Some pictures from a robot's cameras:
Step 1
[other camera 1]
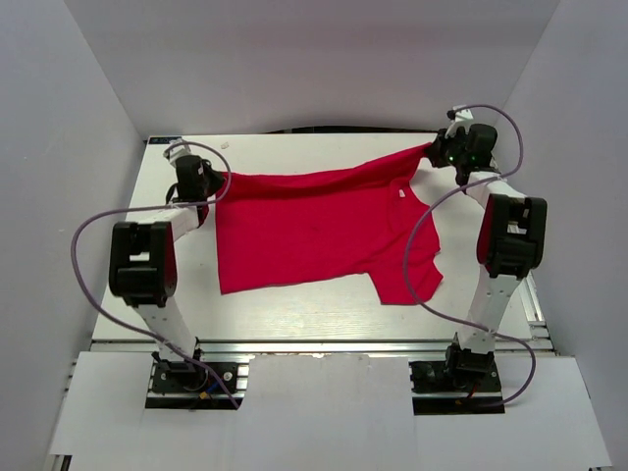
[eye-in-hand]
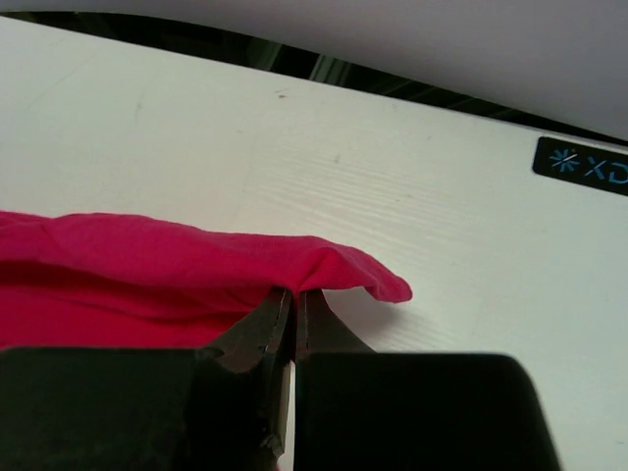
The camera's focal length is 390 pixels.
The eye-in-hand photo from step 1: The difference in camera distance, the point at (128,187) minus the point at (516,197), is 4.5 centimeters.
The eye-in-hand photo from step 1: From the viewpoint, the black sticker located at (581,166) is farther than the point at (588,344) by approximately 4.1 centimeters.
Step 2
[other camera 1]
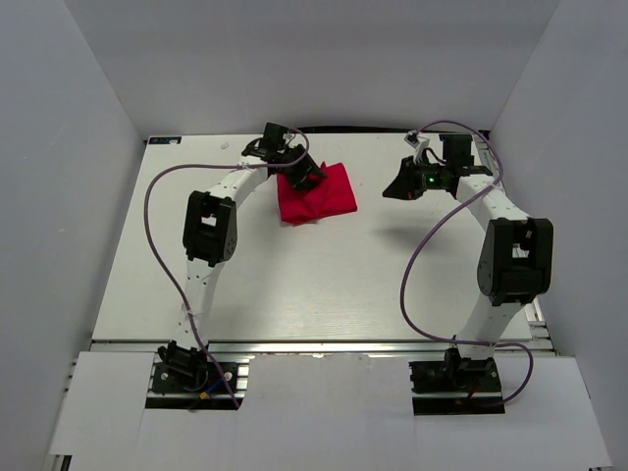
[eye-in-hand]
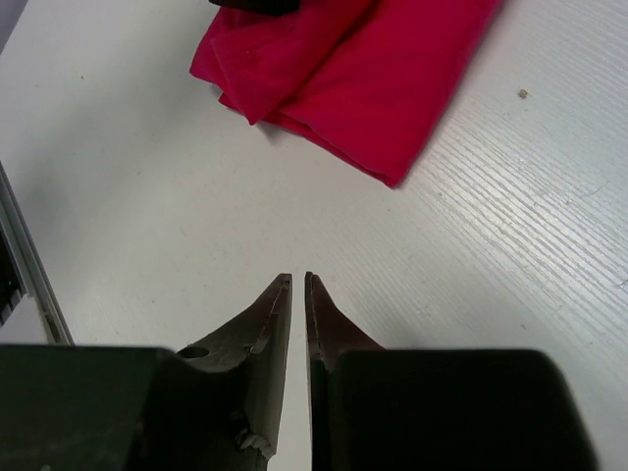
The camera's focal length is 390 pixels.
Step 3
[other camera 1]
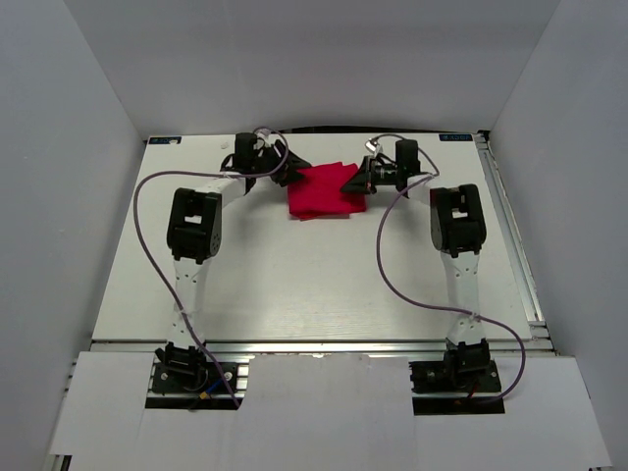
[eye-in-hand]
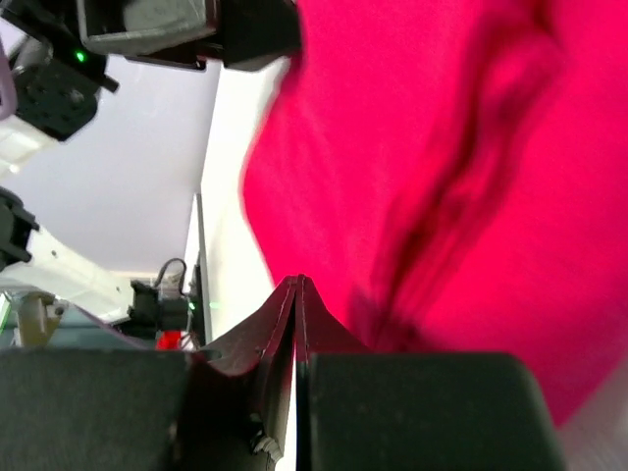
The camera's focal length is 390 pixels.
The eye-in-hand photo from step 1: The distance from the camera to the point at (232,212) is 30.2 centimeters.
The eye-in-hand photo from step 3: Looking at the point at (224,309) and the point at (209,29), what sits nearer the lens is the point at (209,29).
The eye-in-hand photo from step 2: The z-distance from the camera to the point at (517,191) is 24.3 centimeters.
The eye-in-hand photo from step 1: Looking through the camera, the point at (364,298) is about 26.6 centimeters away.
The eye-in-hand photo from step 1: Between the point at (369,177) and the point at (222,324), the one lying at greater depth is the point at (369,177).
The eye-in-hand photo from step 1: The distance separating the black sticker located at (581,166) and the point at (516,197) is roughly 5.5 centimeters.
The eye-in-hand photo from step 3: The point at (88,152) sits 77.6 centimeters from the camera.
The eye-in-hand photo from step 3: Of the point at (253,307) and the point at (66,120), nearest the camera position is the point at (66,120).
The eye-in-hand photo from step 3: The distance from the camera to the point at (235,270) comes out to 46.0 centimeters.
